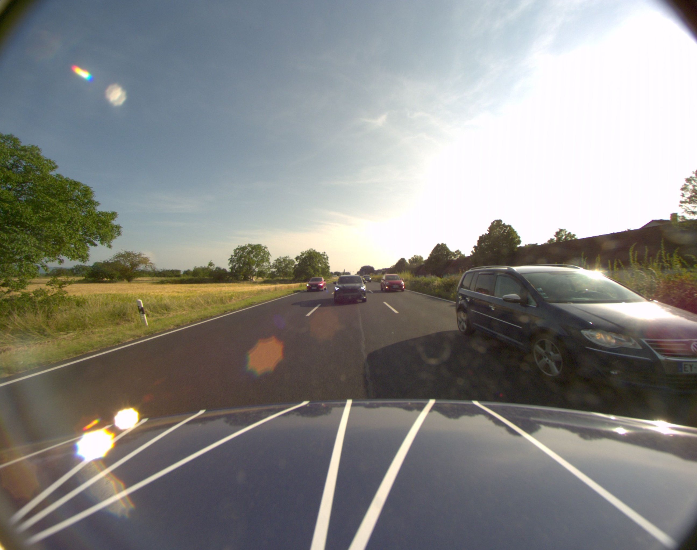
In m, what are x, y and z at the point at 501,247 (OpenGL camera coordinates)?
(25.52, 5.04, -41.17)

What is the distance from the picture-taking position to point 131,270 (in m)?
60.6

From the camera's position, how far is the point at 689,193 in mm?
17171

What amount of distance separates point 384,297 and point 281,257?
2485 inches

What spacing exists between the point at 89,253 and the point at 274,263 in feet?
185

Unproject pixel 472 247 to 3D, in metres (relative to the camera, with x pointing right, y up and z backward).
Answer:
(22.58, 5.56, -44.94)

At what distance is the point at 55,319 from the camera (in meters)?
9.51

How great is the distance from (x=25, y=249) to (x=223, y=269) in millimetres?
57683

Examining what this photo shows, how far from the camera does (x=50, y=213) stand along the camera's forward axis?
1428 centimetres

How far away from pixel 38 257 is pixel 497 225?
5235cm

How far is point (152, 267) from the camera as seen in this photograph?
213 feet

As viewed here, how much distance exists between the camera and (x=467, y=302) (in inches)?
227

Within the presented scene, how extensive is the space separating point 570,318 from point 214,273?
2817 inches

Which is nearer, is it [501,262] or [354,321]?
[354,321]

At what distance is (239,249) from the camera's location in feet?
208

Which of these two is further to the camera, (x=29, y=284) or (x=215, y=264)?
(x=215, y=264)

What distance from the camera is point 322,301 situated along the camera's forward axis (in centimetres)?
1587

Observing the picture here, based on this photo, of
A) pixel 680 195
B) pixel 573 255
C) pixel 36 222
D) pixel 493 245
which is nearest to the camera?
pixel 36 222

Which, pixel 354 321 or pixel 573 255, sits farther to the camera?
pixel 573 255

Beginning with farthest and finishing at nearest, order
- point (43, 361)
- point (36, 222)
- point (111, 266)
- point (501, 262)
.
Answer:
point (111, 266), point (501, 262), point (36, 222), point (43, 361)

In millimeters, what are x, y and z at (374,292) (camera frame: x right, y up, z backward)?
(2334, -1360, -23056)

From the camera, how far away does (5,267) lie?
547 inches

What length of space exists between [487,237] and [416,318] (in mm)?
41612
